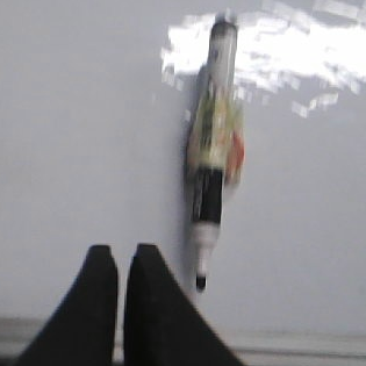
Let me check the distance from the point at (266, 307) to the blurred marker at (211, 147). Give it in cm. 8.3
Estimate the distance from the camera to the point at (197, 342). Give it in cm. 8.3
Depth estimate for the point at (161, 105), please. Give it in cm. 32.0
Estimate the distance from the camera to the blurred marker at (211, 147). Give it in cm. 29.1
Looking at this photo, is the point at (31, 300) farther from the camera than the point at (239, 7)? no
